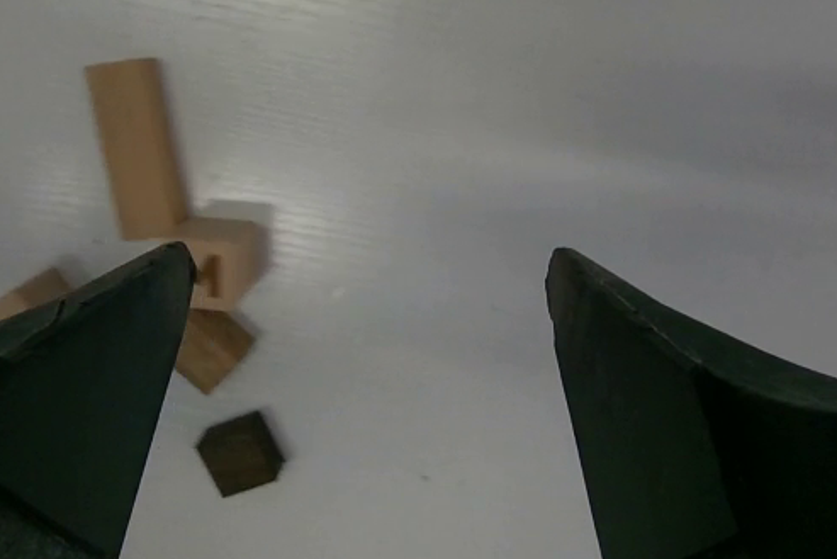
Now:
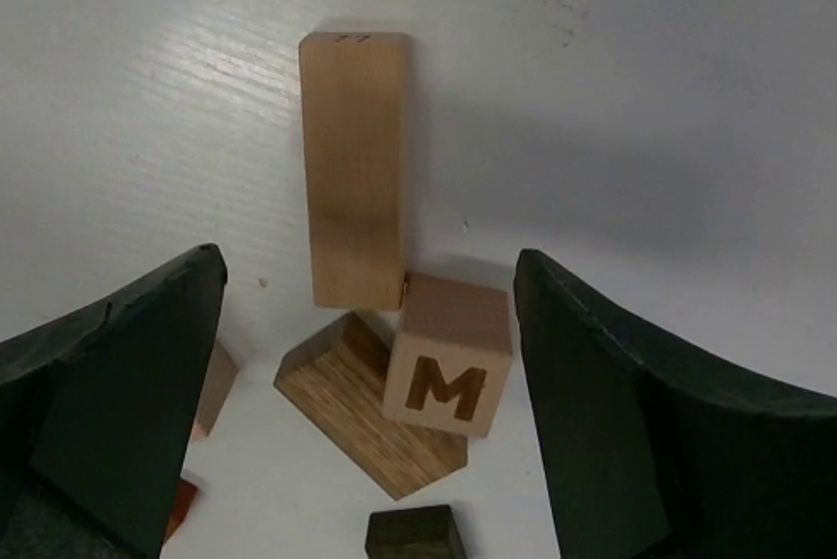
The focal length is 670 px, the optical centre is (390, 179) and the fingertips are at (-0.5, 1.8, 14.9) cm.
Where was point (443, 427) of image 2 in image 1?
[205, 305]
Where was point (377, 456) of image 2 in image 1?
[185, 357]
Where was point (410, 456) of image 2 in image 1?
[206, 352]
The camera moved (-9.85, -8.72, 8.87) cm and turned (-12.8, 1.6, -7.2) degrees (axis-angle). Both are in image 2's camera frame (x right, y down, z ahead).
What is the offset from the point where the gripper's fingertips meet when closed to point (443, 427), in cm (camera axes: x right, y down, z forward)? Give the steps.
Match in image 1: (205, 305)
Lens distortion: small
Corrected for the turn = (205, 305) rotated by (12.8, -1.6, 7.2) degrees = (182, 129)
Shift in y = 129 - 427 = -298 px
Pixels from centre = 129 - 179 = -50 px
Depth = (focal length · move down - pixels from centre · move ahead) / shift = (670 · (-8.72) - (-50) · 8.87) / (-298) = (-5842.4 - (-443.5)) / (-298) = -5398.9 / (-298) = 18.1 cm
Right of the camera = (x - centre x) · depth / focal length = (443 - 390) · 18.1 / 670 = 1.4 cm
Down from the camera = (y - centre y) · depth / focal length = (427 - 179) · 18.1 / 670 = 6.7 cm
From the fingertips = (right, down, depth) - fingertips = (1.4, 6.7, 18.1) - (-0.5, 1.8, 14.9) = (1.9, 4.9, 3.2) cm
Would closing now pinch that exact spot? no
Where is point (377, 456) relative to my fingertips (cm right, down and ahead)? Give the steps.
Match in image 1: (185, 357)
Lens distortion: small
Corrected for the turn = (185, 357) rotated by (12.8, -1.6, 7.2) degrees = (160, 177)
Shift in y = 177 - 456 = -279 px
Pixels from centre = 177 - 179 = -2 px
Depth = (focal length · move down - pixels from centre · move ahead) / shift = (670 · (-8.72) - (-2) · 8.87) / (-279) = (-5842.4 - (-17.74)) / (-279) = -5824.66 / (-279) = 20.9 cm
Right of the camera = (x - centre x) · depth / focal length = (377 - 390) · 20.9 / 670 = -0.4 cm
Down from the camera = (y - centre y) · depth / focal length = (456 - 179) · 20.9 / 670 = 8.6 cm
From the fingertips = (right, down, depth) - fingertips = (-0.4, 8.6, 20.9) - (-0.5, 1.8, 14.9) = (0.1, 6.8, 6.0) cm
Would closing now pinch that exact spot? no
